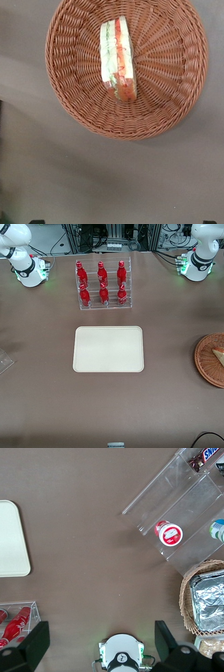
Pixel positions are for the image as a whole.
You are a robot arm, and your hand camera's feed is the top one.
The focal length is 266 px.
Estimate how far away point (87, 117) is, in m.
0.525
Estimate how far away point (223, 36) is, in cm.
48.1
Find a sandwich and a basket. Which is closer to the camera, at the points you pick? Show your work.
Sandwich: at (117, 57), depth: about 42.1 cm
Basket: at (178, 94), depth: about 50.6 cm
Comparison: 42.1 < 50.6
Closer to the camera: sandwich
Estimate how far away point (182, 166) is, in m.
0.577
